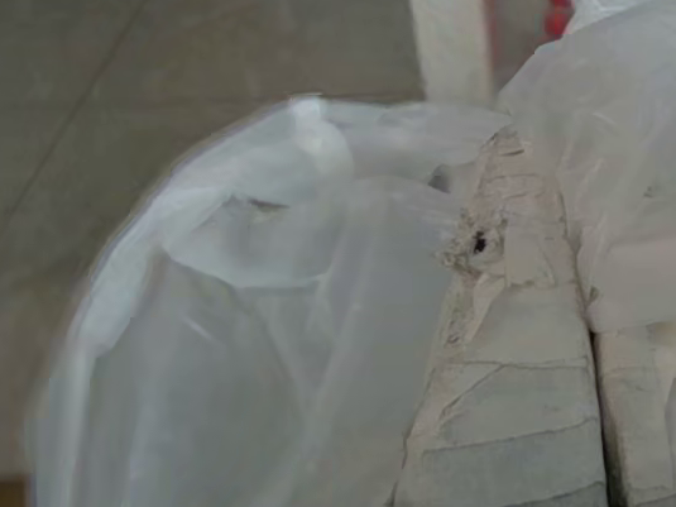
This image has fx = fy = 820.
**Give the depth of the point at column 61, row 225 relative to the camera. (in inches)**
46.0 in.

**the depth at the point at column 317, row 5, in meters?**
1.436 m.

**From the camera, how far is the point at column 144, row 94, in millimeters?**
1343 mm.

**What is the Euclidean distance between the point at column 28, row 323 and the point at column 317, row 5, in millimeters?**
714 mm.

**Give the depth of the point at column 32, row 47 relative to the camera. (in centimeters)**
150.0 cm.

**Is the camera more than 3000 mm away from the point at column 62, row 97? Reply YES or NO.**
NO.

